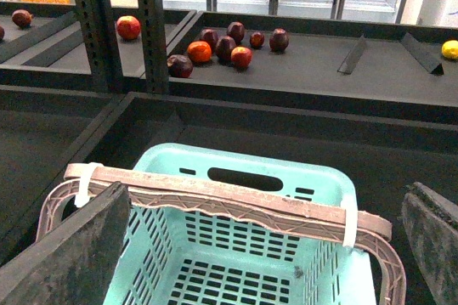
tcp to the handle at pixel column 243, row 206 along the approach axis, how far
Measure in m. 0.108 m
